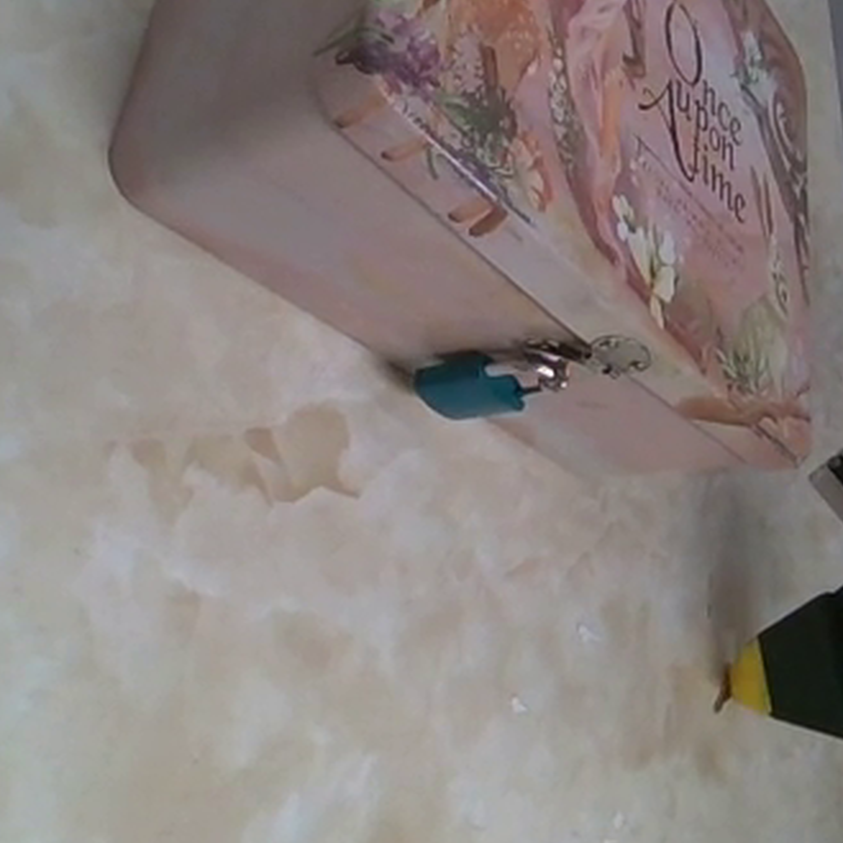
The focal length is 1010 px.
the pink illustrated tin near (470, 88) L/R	right
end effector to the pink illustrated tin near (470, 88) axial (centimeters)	15.1
